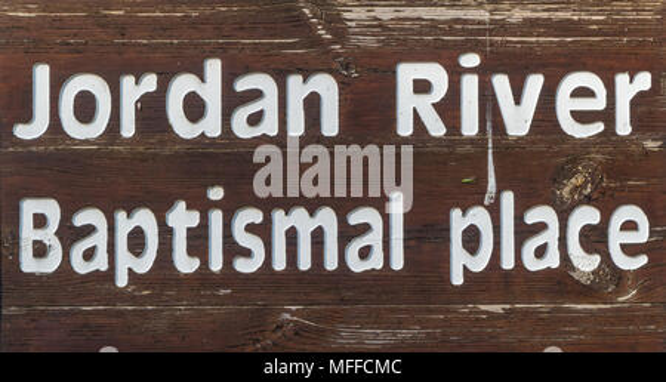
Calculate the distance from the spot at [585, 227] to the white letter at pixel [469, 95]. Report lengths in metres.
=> Around 0.219 metres.
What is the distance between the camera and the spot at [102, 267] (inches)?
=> Roughly 49.2 inches.
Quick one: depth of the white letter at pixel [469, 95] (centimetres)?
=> I'd say 125.8 centimetres.
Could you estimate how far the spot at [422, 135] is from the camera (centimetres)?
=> About 125.8 centimetres from the camera.
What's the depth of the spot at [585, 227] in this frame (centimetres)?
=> Around 125.7 centimetres.
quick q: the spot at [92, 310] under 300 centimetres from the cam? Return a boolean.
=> true
